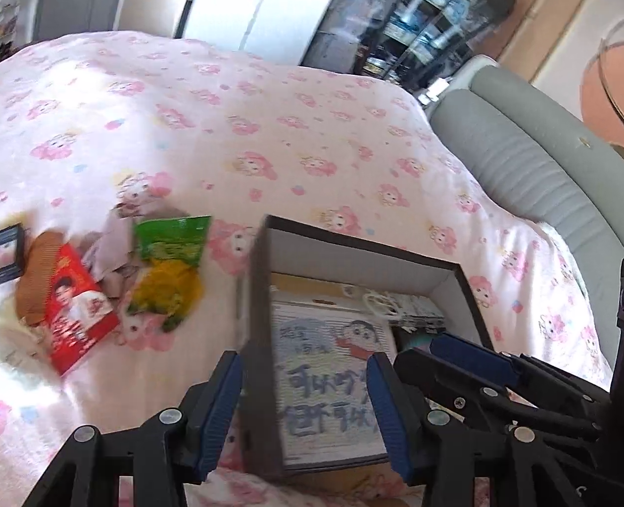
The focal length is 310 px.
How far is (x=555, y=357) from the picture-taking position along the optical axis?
1.315ft

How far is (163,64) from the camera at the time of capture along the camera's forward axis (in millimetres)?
684

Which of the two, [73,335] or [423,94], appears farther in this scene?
[423,94]

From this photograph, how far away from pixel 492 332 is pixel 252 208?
440 millimetres

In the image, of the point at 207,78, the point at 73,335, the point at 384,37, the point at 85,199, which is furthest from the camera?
the point at 384,37

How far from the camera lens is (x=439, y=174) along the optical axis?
761 millimetres

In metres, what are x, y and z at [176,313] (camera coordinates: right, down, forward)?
(-0.137, 0.059, 0.283)

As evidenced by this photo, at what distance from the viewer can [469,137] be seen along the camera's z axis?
3.524 ft

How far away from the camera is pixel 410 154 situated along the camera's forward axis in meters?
0.791

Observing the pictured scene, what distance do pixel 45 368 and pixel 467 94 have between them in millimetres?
1621

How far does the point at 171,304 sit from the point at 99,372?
0.338 ft

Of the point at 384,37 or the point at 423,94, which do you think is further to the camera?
the point at 384,37

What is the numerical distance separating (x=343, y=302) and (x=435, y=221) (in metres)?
0.388

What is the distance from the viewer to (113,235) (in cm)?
29.3

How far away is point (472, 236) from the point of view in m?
0.601

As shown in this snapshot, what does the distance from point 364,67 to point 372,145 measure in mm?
1408

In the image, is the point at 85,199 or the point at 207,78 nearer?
the point at 85,199

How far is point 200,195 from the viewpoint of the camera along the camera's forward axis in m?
0.409

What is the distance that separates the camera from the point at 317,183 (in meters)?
0.559

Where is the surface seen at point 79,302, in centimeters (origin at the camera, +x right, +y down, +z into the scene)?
(-22.6, 4.2, 23.2)

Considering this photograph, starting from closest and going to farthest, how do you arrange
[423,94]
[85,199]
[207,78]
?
1. [85,199]
2. [207,78]
3. [423,94]

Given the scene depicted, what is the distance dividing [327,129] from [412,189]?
0.272m

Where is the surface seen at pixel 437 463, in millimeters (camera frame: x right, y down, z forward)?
(31, 50, 57)
